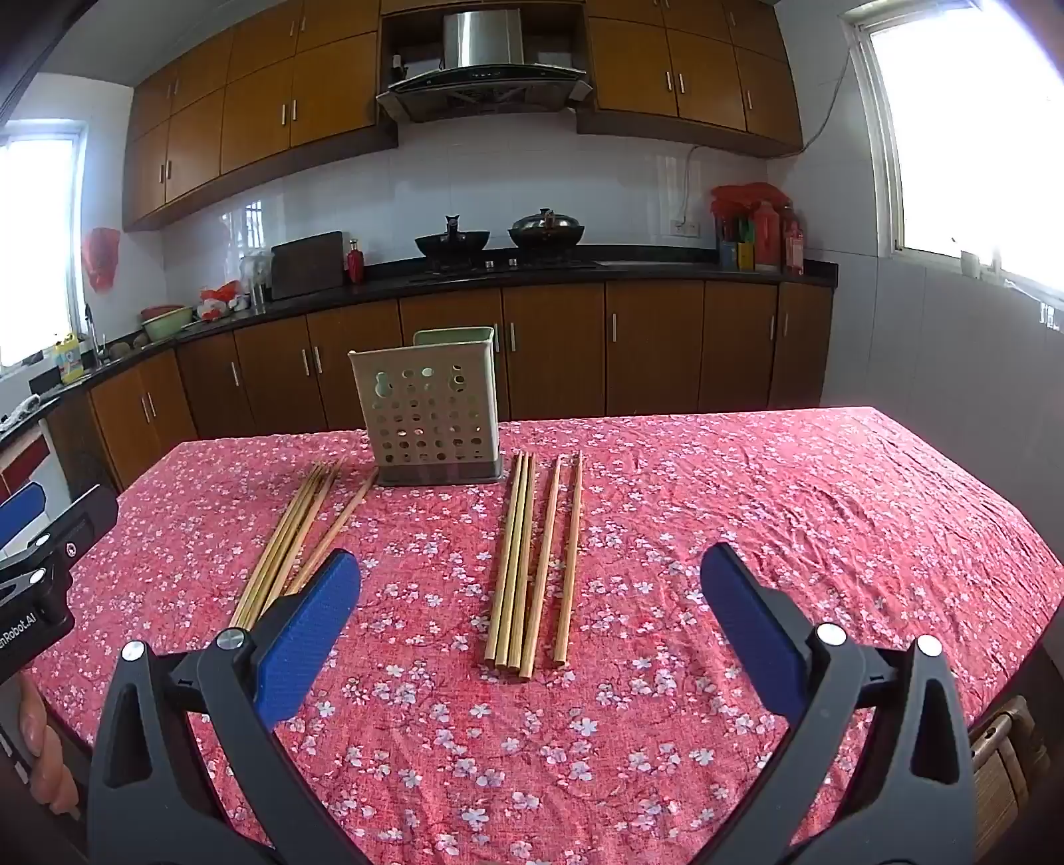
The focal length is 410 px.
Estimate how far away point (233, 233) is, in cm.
162.5
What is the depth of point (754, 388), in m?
1.632
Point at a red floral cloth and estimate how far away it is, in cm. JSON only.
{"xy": [622, 755], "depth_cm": 15.5}
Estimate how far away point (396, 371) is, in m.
0.349
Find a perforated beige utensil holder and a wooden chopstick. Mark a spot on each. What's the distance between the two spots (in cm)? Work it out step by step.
Perforated beige utensil holder: at (426, 398), depth ~ 36.3 cm
Wooden chopstick: at (552, 497), depth ~ 36.5 cm
Offset in the image plane ~ 14.4 cm
Depth offset = 36.5 - 36.3 = 0.2 cm
Straight-line distance = sqrt(offset in the image plane**2 + depth offset**2) = sqrt(14.4**2 + 0.2**2) = 14.4 cm
